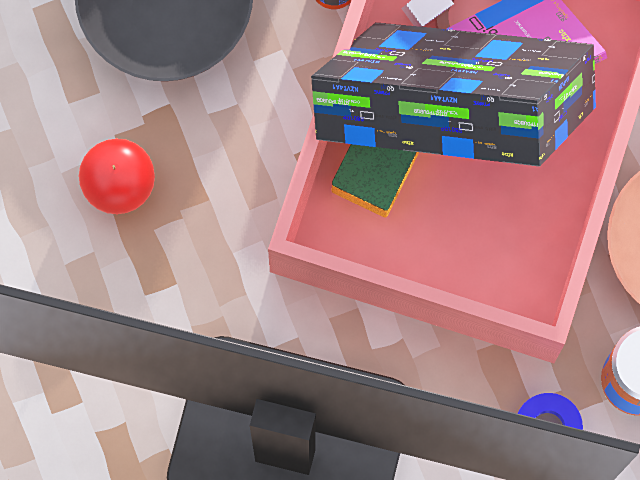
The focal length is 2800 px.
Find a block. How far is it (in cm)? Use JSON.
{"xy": [425, 10], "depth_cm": 282.0}
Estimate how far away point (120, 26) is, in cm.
287.0
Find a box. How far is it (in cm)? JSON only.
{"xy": [455, 93], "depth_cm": 263.1}
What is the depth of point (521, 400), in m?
2.803
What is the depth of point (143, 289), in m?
2.824
